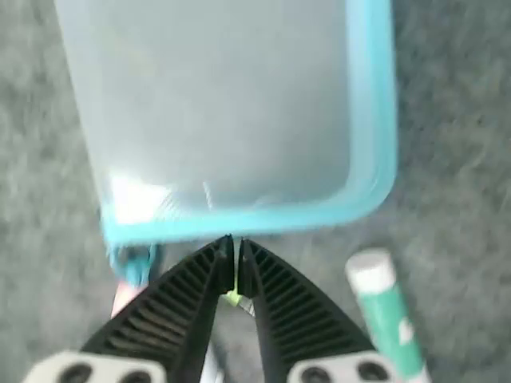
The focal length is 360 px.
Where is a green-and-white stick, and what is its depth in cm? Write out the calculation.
Location: (387, 311)
Edge pixels: (366, 326), (407, 312)
Span in pixels = √((407 - 366)² + (326 - 312)²) = 43 px
Physical span ≈ 2.0 cm
Distance from the camera = focal length · physical span / span in pixels = 360 · 2.0 / 43 = 16.7 cm
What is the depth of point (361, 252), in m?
0.17
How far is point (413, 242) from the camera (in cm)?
17.2
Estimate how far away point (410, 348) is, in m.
0.17
